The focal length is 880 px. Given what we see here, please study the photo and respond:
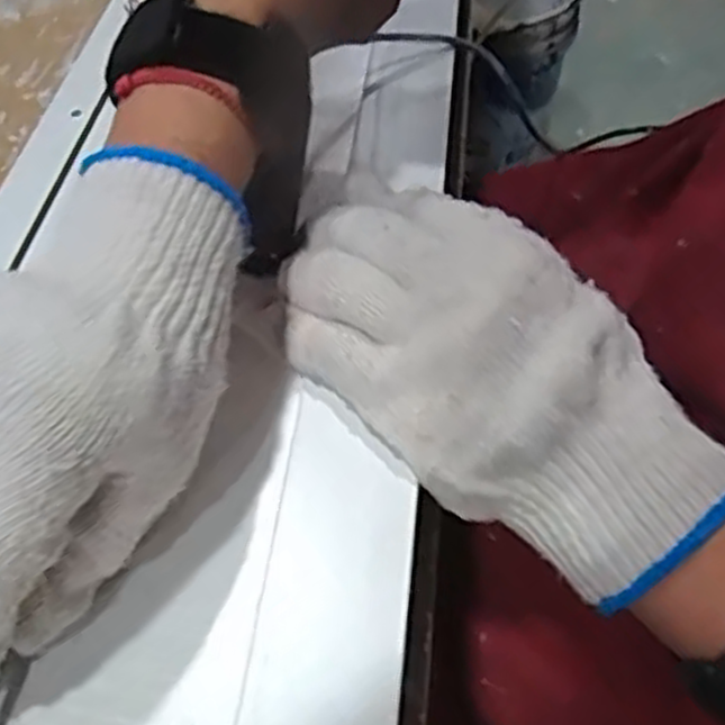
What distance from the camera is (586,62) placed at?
1.745 meters

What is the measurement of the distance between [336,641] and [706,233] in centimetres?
22.6

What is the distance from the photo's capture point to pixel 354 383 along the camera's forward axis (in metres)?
0.264

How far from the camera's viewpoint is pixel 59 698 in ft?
0.717

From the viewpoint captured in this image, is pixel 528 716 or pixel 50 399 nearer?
pixel 50 399

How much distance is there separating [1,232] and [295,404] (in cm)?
14.2

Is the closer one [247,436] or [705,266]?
[247,436]

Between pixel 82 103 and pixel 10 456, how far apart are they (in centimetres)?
24.4

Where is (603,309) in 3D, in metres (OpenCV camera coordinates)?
(0.068, -0.016, 0.270)

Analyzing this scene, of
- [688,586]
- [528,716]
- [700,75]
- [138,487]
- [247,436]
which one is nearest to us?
[138,487]

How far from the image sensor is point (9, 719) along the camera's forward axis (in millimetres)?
213

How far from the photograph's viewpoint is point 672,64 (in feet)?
5.855

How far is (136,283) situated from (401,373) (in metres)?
0.082

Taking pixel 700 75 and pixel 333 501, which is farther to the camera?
pixel 700 75

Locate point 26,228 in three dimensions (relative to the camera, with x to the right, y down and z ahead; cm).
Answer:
(-13.2, -5.2, 32.7)

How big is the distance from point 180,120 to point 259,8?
0.145 ft

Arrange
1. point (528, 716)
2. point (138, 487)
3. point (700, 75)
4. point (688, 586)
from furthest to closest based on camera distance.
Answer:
point (700, 75)
point (528, 716)
point (688, 586)
point (138, 487)

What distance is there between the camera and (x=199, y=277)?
22.6 centimetres

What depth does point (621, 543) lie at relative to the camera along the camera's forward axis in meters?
0.258

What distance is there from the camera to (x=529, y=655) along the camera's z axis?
346 millimetres

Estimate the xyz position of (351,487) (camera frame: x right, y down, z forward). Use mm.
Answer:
(-5, 36, 262)

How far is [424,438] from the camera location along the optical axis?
0.839 feet

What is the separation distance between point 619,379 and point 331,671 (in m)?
0.116
